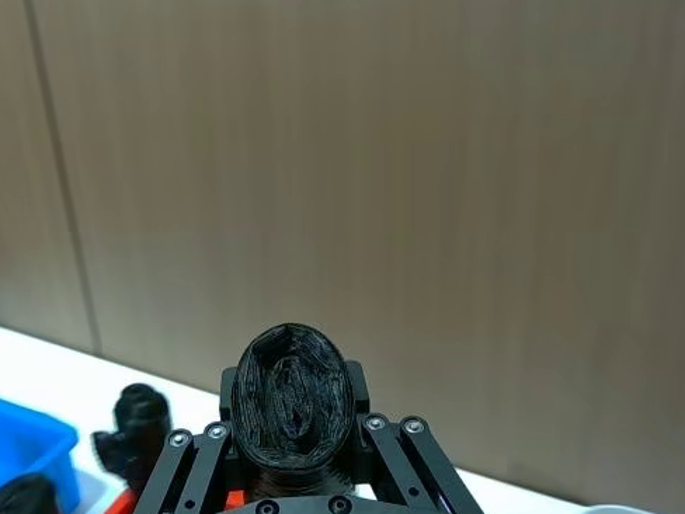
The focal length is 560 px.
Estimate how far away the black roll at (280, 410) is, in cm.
14.0
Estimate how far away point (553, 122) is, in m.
0.371
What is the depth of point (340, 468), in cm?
13.7
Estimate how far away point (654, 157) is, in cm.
34.9
